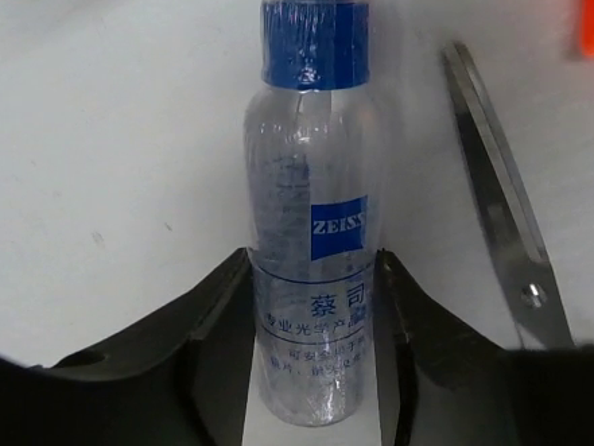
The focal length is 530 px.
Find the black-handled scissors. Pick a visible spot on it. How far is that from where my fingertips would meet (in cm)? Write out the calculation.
Where the fingertips would meet: at (315, 262), depth ≈ 14.9 cm
Black-handled scissors: at (516, 245), depth ≈ 14.3 cm
Forward = object depth - fingertip depth = 14.3 - 14.9 = -0.6 cm
Right of the fingertips ≈ 5.5 cm
Down from the fingertips ≈ -0.5 cm
Distance = √(forward² + right² + down²) = √((-0.6)² + 5.5² + (-0.5)²) = 5.6 cm
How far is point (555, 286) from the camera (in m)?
0.147
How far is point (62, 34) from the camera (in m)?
0.135
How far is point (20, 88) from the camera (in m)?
0.144
